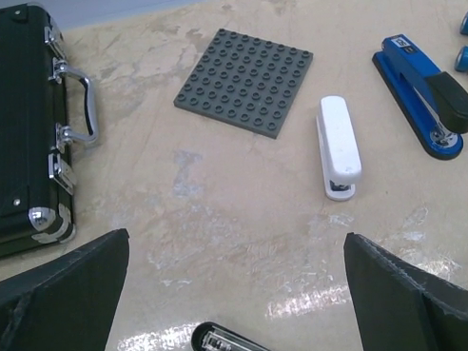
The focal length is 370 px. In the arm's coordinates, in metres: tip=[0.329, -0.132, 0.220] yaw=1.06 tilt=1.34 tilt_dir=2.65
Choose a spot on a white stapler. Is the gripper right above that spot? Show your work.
White stapler: pixel (341, 168)
Going straight down, the gripper lands at: (260, 320)
Error right in the image ≈ 0.076 m
Error up in the image ≈ 0.120 m
Image right, in the arm's axes = (cos(yaw), sin(yaw)) = (cos(1.06), sin(1.06)) = (0.489, 0.872)
Image up, in the arm's axes = (-sin(yaw), cos(yaw)) = (-0.872, 0.489)
Move = error right * image right + error up * image up = 0.076 * (0.489, 0.872) + 0.120 * (-0.872, 0.489) = (-0.067, 0.125) m
New position = tip + move = (0.329, -0.132) + (-0.067, 0.125) = (0.262, -0.007) m
Distance to move = sqrt((-0.067)^2 + 0.125^2) = 0.142 m
Lined up (within 0.02 m)? 0.142 >= 0.02, so no
